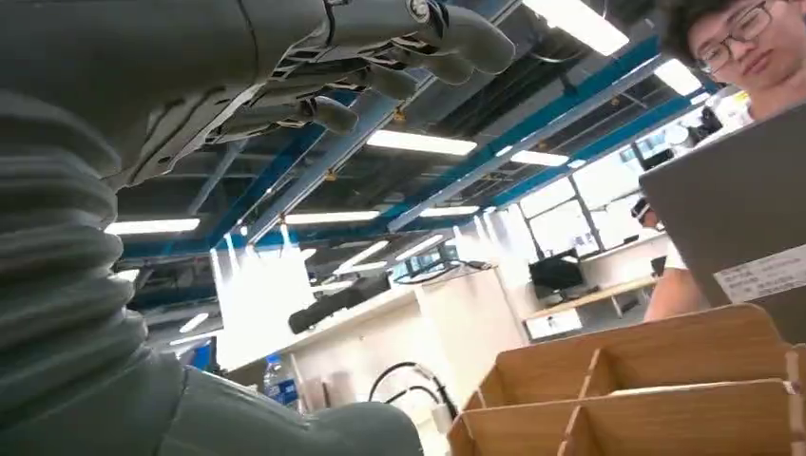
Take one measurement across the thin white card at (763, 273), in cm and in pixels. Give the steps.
Physical size ≈ 2.8 cm
Edge pixels: (759, 259), (770, 295)
Apparent size = sqrt((770 - 759)^2 + (295 - 259)^2) = 38 px
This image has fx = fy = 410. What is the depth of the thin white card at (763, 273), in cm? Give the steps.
Depth = focal length * physical size / apparent size = 410 * 2.8 / 38 = 30.2 cm
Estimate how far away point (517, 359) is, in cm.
32.7
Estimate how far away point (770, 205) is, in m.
0.277
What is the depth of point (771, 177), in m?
0.271
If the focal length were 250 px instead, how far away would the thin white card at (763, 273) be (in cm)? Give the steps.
Depth = focal length * physical size / apparent size = 250 * 2.8 / 38 = 18.4 cm
